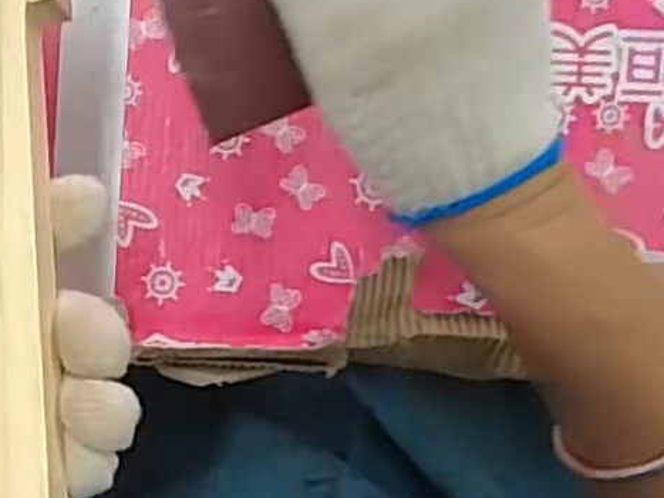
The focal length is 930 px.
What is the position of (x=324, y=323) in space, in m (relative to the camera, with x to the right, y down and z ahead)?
(-0.005, 0.031, 0.389)

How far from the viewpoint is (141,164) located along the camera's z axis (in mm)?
377

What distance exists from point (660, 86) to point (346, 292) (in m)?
0.150

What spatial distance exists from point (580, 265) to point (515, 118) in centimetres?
4.6

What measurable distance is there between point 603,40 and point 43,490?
299 mm

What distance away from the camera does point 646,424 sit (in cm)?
29.5

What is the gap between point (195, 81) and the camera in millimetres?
283

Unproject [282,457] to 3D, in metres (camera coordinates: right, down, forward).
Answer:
(-0.026, 0.104, 0.464)

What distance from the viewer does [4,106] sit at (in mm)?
265

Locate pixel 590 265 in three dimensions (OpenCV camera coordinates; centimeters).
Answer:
(6.8, 0.6, 28.7)

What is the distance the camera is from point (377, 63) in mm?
260

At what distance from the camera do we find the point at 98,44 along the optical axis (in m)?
0.376

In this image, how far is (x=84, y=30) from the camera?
375 millimetres

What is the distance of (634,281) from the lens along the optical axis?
0.299 metres

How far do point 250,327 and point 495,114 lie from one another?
0.498 feet

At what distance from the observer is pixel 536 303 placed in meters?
0.286

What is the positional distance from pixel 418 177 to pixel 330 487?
221 mm
